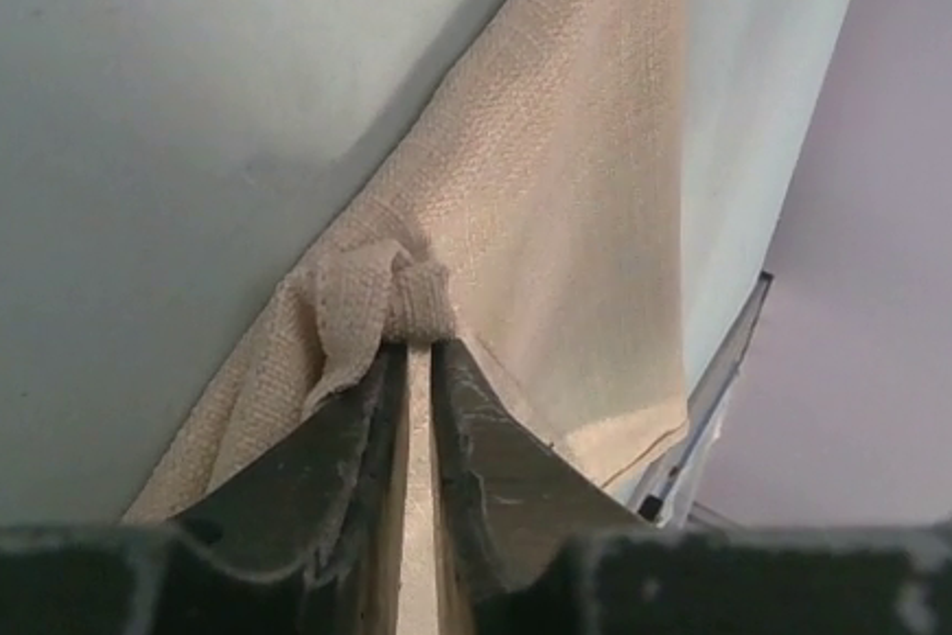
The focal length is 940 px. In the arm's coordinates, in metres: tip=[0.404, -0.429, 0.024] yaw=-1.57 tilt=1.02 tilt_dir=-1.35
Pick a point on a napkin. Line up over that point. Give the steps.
Napkin: pixel (572, 158)
Going straight down, the gripper lands at: (371, 333)
Offset right in the image ≈ 0.057 m
Offset up in the image ≈ 0.003 m
Image right, in the arm's axes = (cos(yaw), sin(yaw)) = (cos(-1.57), sin(-1.57)) = (0.001, -1.000)
Image up, in the arm's axes = (-sin(yaw), cos(yaw)) = (1.000, 0.001)
Move = offset right × image right + offset up × image up = 0.057 × (0.001, -1.000) + 0.003 × (1.000, 0.001) = (0.003, -0.057) m
Target = tip + move = (0.404, -0.429) + (0.003, -0.057) = (0.407, -0.486) m
Distance to move = √(0.003² + (-0.057)²) = 0.057 m
Lined up already (within 0.02 m)? 0.057 ≥ 0.02, so no
